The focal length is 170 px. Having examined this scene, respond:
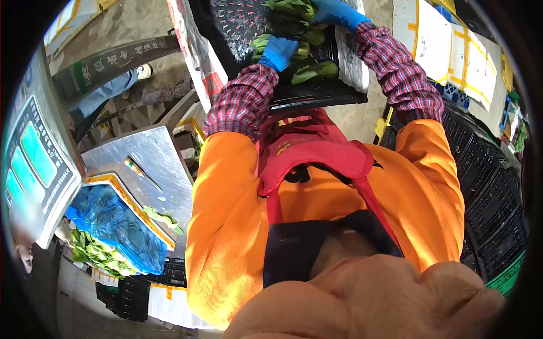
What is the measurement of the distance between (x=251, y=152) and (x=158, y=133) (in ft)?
1.054

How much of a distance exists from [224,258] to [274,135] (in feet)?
1.297

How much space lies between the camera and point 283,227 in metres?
0.172

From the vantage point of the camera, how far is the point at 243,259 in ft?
0.490

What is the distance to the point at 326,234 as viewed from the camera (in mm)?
167

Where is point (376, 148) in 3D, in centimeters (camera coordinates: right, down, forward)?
(18.3, -5.1, 26.0)

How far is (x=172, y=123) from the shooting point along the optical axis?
42.3cm

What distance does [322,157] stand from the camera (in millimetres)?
262

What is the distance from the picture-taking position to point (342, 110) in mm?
1228

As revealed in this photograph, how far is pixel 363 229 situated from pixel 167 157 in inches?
20.44

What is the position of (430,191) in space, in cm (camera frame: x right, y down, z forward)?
(20.3, 1.9, 14.9)

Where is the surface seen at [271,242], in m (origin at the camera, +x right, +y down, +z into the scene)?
(0.001, 0.066, 0.167)

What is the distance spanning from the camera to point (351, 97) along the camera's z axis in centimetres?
36.5

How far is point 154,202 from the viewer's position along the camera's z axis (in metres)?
0.608

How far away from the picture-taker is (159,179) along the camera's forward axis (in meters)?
0.518
